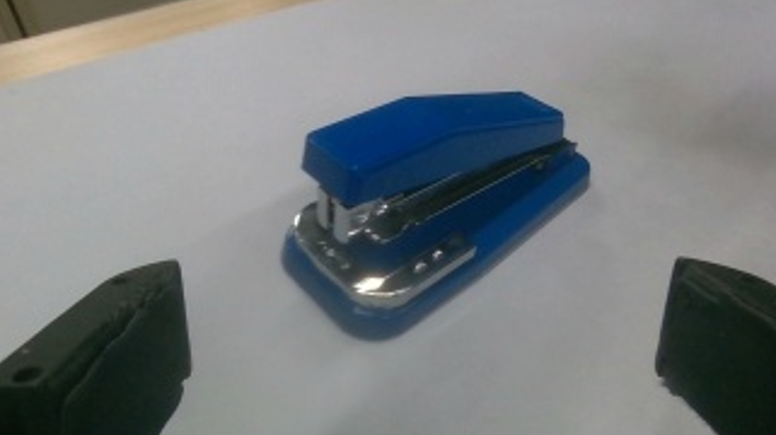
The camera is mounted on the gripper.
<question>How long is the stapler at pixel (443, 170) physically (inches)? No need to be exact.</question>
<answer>close to 5 in</answer>
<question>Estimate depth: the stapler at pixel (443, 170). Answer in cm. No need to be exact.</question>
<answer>The stapler at pixel (443, 170) sits about 17 cm away.</answer>
